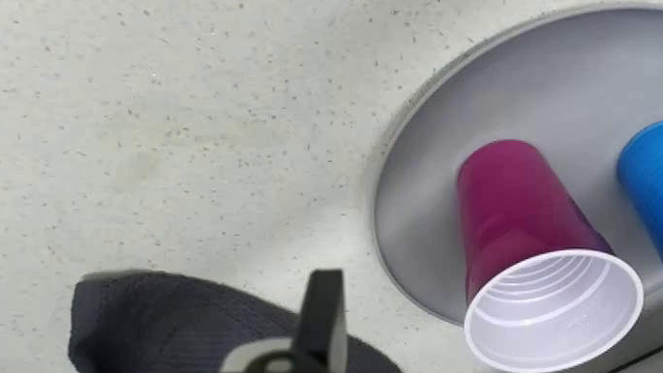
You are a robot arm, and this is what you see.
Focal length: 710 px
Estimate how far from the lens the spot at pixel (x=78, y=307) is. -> 17.4 in
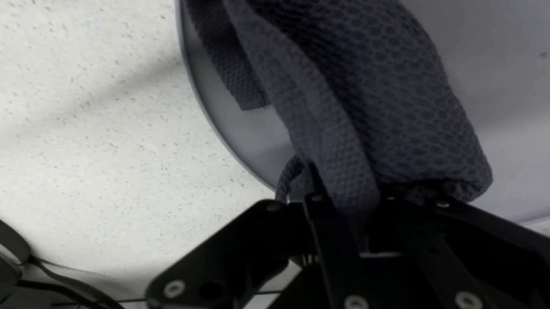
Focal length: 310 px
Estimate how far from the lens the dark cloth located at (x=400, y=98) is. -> 5.1 in
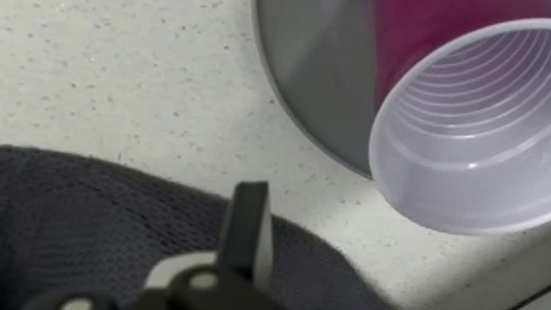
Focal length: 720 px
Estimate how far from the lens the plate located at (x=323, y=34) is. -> 13.2 in
